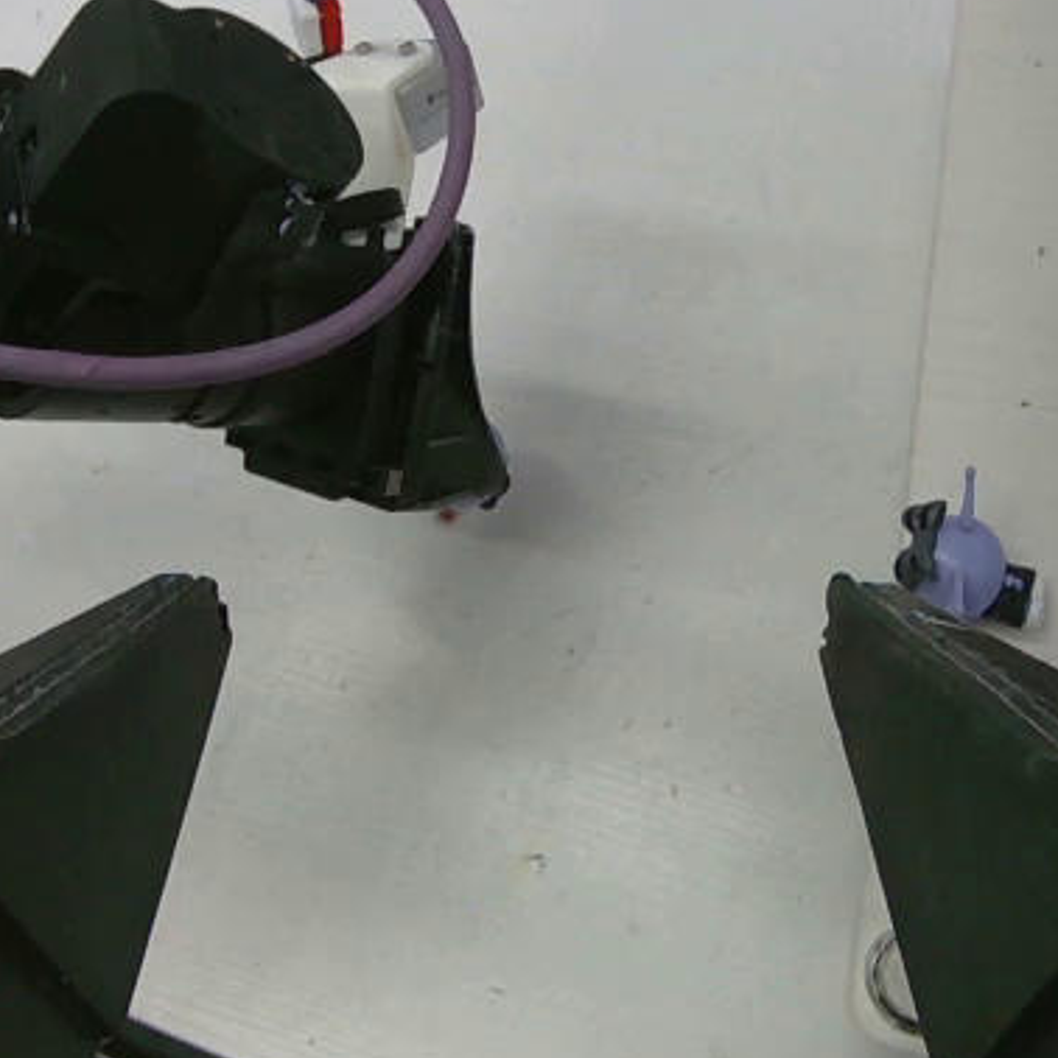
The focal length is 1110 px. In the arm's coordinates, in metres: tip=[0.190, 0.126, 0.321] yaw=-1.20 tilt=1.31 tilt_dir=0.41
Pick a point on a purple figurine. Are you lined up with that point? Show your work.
Purple figurine: at (955, 563)
Going straight down, the gripper lands at: (641, 787)
Error right in the picture ≈ 0.112 m
Error up in the picture ≈ 0.058 m
Picture right, in the arm's axes = (cos(yaw), sin(yaw)) = (cos(-1.20), sin(-1.20)) = (0.362, -0.932)
Picture up, in the arm's axes = (-sin(yaw), cos(yaw)) = (0.932, 0.362)
Move = error right × picture right + error up × picture up = 0.112 × (0.362, -0.932) + 0.058 × (0.932, 0.362) = (0.095, -0.083) m
Target = tip + move = (0.190, 0.126) + (0.095, -0.083) = (0.285, 0.043) m
Length of the move = √(0.095² + (-0.083)²) = 0.126 m
Lined up (within 0.02 m)? 0.126 ≥ 0.02, so no
